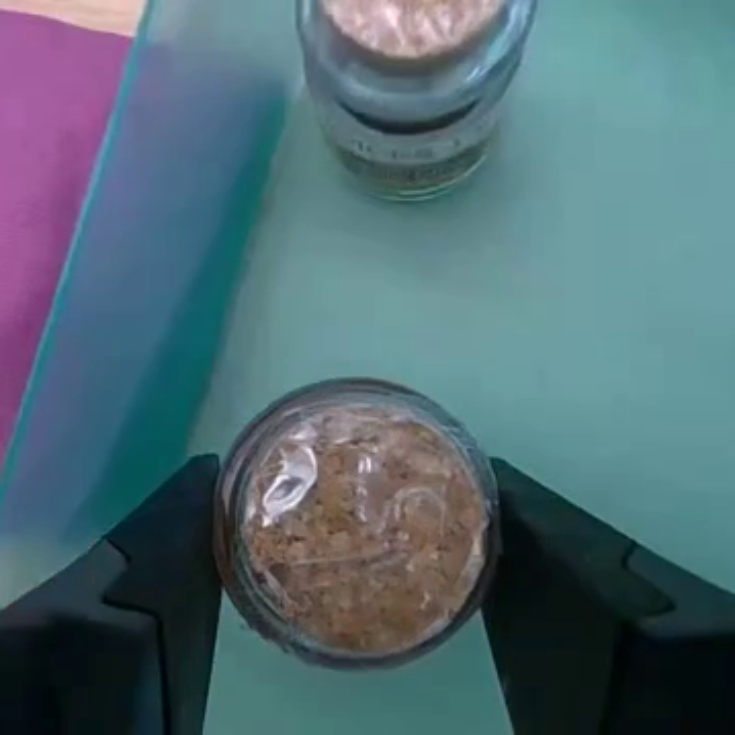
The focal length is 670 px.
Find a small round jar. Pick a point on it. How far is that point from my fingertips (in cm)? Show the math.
Where the fingertips would meet: at (355, 484), depth ≈ 10.9 cm
Small round jar: at (355, 490), depth ≈ 8.2 cm
Ahead = object depth - fingertip depth = 8.2 - 10.9 = -2.7 cm
Right of the fingertips ≈ -0.3 cm
Down from the fingertips ≈ -0.4 cm
Straight-line distance = √(ahead² + right² + down²) = √((-2.7)² + (-0.3)² + (-0.4)²) = 2.7 cm
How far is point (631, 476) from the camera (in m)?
0.143
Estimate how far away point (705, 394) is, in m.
0.141
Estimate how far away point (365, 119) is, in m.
0.114
